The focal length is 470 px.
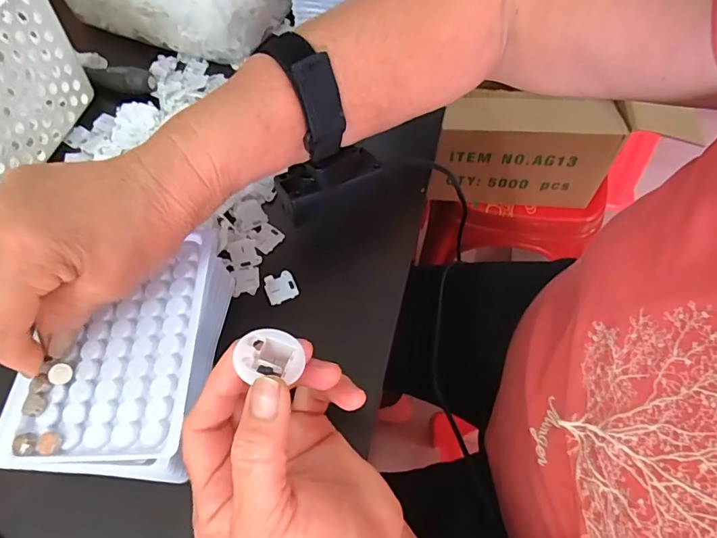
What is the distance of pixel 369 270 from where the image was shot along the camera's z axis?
0.383 metres

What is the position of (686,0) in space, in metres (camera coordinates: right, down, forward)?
(0.148, -0.121, 0.212)

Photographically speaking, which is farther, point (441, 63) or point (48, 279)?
point (441, 63)

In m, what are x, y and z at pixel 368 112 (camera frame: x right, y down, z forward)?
(0.006, -0.091, 0.275)

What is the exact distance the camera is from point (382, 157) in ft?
1.137

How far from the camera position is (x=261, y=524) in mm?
191

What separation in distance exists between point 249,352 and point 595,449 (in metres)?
0.186

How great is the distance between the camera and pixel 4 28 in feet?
1.073

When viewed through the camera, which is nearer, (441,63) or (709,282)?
(709,282)

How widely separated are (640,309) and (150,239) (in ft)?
0.820

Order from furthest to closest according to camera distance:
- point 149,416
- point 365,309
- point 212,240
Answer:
point 365,309, point 212,240, point 149,416

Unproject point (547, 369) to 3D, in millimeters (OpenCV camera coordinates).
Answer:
(128, 68, 320)

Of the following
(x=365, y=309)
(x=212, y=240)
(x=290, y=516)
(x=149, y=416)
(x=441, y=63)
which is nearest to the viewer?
(x=290, y=516)

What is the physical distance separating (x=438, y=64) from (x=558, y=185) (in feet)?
1.578

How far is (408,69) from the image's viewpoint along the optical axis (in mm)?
270

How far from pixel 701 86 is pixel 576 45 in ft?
0.211

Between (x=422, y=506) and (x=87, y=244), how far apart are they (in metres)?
0.392

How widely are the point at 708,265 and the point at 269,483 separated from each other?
0.718 ft

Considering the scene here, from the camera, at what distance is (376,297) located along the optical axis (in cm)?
39.0

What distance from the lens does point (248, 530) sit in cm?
19.1

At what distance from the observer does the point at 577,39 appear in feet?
0.814

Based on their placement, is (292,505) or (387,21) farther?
(387,21)

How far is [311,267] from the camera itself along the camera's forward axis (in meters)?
0.362
